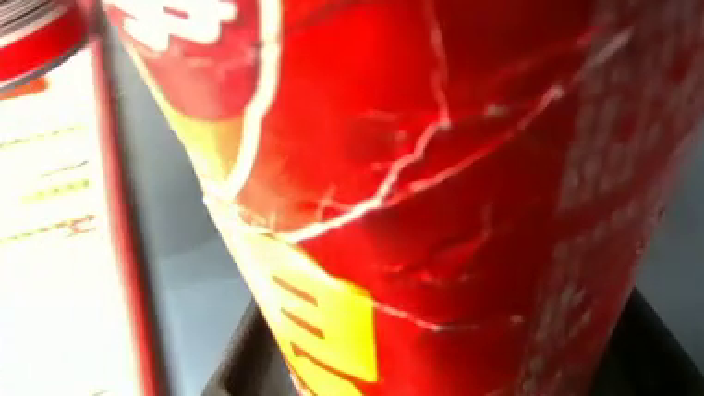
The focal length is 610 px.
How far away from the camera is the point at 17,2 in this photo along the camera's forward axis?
7.17 inches

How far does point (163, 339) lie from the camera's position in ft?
0.851

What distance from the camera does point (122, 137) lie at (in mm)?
359

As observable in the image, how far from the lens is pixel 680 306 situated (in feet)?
0.754

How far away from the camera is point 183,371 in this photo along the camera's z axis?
247 mm
